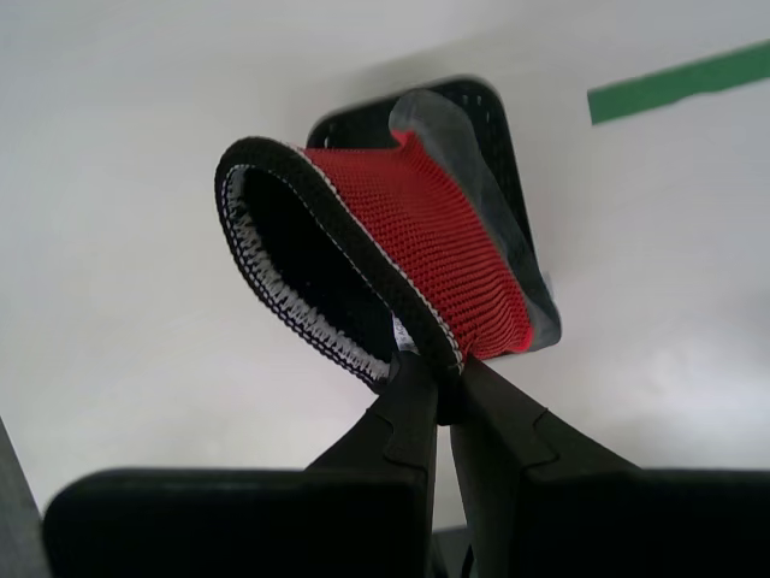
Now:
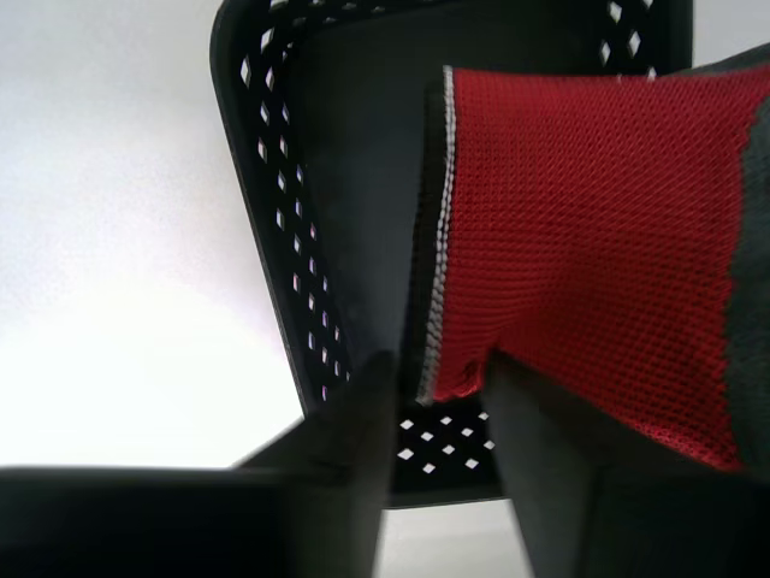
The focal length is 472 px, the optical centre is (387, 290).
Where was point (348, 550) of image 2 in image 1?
on the gripper
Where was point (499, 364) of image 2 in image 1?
on the gripper
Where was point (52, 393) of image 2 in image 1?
[204, 354]
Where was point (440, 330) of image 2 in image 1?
moved
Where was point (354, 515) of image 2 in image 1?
on the gripper
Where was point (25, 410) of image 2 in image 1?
[188, 366]
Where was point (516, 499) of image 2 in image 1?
on the gripper
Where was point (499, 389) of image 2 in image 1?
on the gripper
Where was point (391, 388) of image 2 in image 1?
on the gripper
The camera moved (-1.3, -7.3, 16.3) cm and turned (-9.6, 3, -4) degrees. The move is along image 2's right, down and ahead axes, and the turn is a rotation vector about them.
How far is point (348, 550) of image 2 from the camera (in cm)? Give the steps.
In image 1: it moves with the camera, so can't triangulate
Depth ≈ 5.3 cm
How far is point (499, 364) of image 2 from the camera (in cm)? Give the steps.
In image 1: it moves with the camera, so can't triangulate
Depth ≈ 9.4 cm
